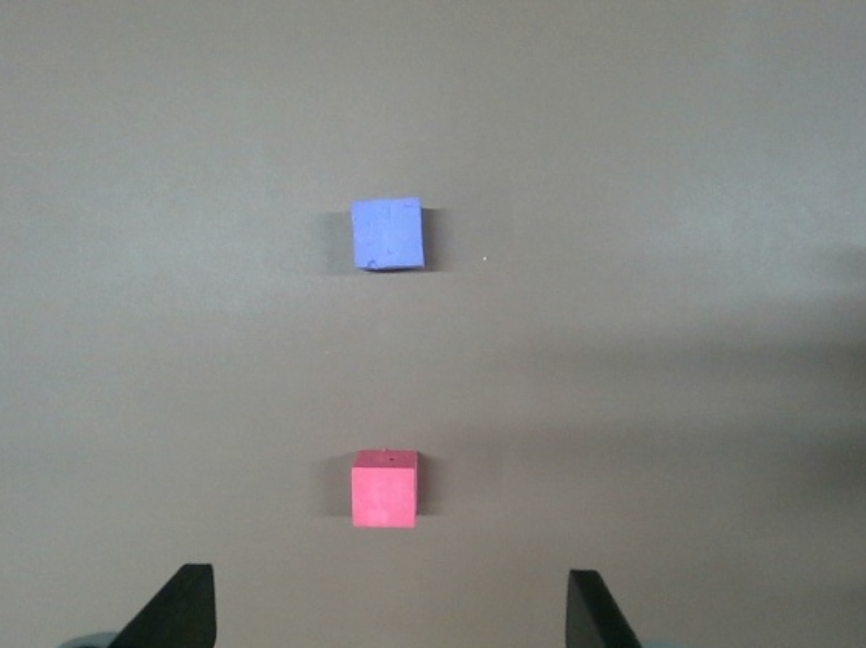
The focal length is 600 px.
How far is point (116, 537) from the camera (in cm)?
63.9
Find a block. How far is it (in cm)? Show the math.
Pixel: (385, 474)
Edges: (385, 449), (385, 526)
Span in the image = 526 - 449 = 77 px
Actual span ≈ 7.8 cm
Distance = focal length * actual span / span in the image = 600 * 7.8 / 77 = 60.8 cm
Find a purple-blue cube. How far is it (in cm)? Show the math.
Pixel: (388, 238)
Edges: (385, 199), (390, 268)
Span in the image = sqrt((390 - 385)^2 + (268 - 199)^2) = 69 px
Actual span ≈ 6.1 cm
Distance = focal length * actual span / span in the image = 600 * 6.1 / 69 = 53.0 cm
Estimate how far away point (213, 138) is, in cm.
57.6
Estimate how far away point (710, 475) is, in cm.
62.0
